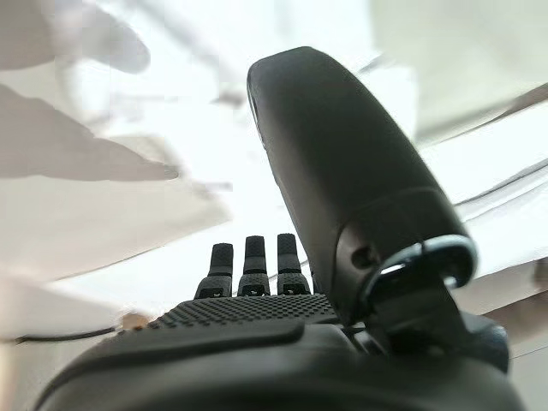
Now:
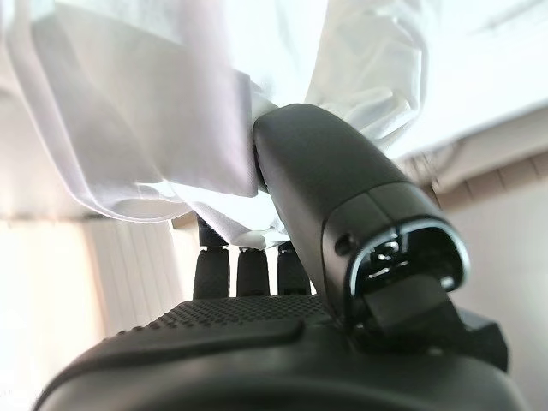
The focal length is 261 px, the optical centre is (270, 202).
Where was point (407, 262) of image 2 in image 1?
on the gripper
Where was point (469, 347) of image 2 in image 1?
on the gripper
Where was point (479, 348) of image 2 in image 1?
on the gripper
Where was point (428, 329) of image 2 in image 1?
on the gripper
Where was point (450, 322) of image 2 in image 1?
on the gripper
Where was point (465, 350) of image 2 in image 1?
on the gripper
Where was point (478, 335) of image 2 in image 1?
on the gripper
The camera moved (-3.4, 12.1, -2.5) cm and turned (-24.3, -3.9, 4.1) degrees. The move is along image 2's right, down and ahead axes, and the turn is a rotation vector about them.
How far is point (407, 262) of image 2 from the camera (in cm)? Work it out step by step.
In image 1: it moves with the camera, so can't triangulate
Depth: about 5.1 cm
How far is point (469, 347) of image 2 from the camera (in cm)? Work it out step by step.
In image 1: it moves with the camera, so can't triangulate
Depth: about 4.4 cm
